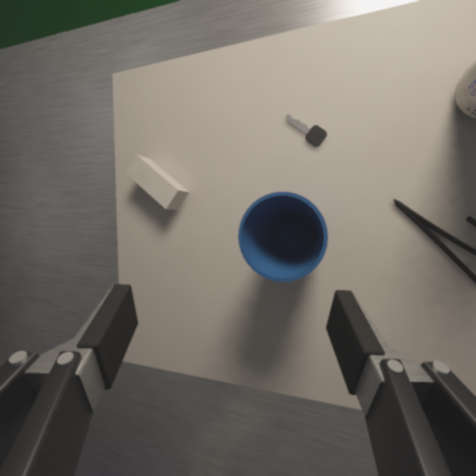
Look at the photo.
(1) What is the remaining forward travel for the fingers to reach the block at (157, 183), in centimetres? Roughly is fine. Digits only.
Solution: 23
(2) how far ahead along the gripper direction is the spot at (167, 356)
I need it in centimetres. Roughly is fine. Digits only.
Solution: 15
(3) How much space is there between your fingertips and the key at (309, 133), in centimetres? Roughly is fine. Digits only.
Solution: 23
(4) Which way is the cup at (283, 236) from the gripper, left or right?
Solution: right
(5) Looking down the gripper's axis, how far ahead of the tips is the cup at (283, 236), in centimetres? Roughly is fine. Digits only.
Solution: 17
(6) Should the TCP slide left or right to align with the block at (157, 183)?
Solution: left
